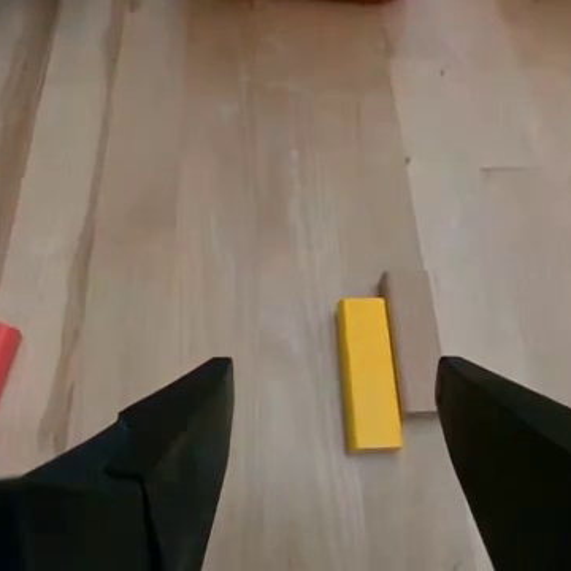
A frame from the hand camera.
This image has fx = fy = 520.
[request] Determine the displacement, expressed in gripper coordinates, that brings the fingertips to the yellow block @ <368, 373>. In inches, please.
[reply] Right: 1.0 inches, down: 2.7 inches, forward: 4.8 inches
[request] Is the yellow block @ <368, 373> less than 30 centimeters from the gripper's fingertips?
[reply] Yes
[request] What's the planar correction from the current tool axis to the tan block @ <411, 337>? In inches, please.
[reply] Right: 1.9 inches, down: 2.3 inches
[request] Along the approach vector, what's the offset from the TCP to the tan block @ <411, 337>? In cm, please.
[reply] 13.7 centimeters
